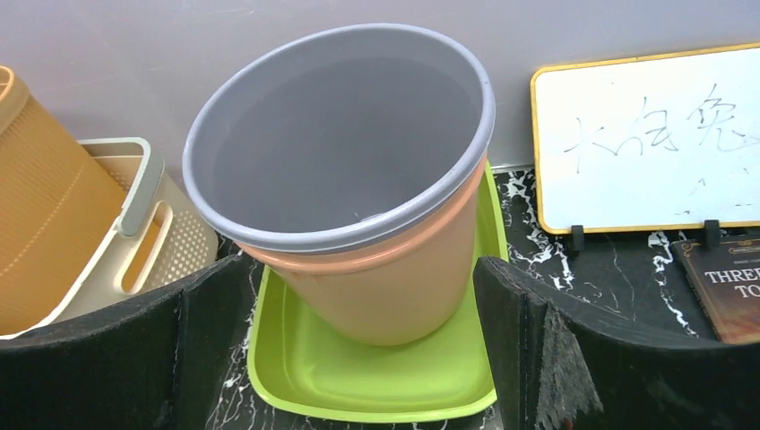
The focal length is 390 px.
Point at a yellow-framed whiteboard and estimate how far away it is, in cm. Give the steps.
Location: (647, 120)
Edge pixels: (644, 56), (651, 229)
Size in the image = sqrt((651 - 644)^2 + (229 - 56)^2) = 173 px
Real size ≈ 21.0 cm
Depth = focal length * real size / size in the image = 390 * 21.0 / 173 = 47.3 cm
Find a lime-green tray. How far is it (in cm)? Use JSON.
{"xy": [323, 376], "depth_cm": 45.3}
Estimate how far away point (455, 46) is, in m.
0.316
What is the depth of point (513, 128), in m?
0.560
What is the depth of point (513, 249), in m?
0.512
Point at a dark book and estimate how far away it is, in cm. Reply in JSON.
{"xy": [721, 268], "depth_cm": 43.6}
